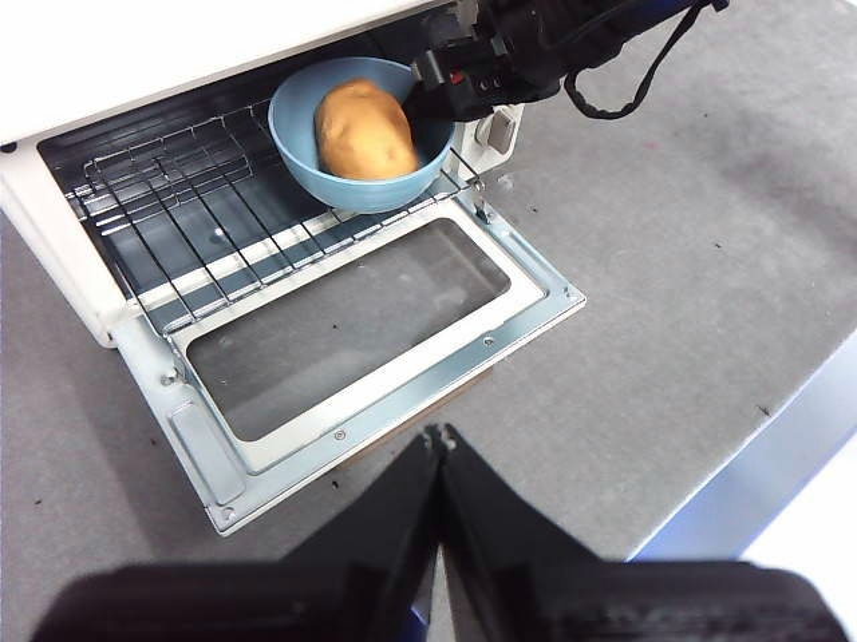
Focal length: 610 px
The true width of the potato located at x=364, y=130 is 61 mm.
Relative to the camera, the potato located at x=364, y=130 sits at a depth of 392 mm.
